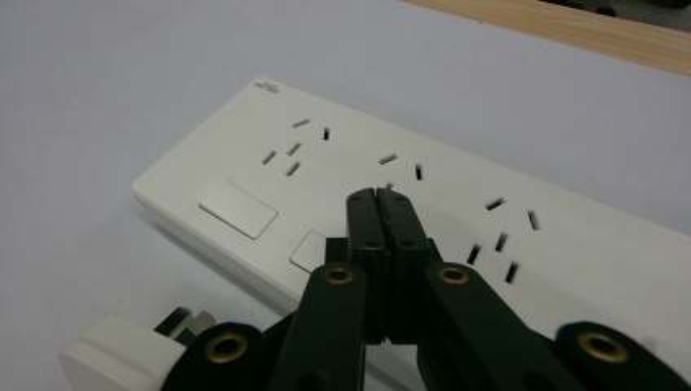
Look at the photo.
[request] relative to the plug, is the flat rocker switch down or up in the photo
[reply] Up
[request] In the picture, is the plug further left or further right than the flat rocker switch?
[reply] Left
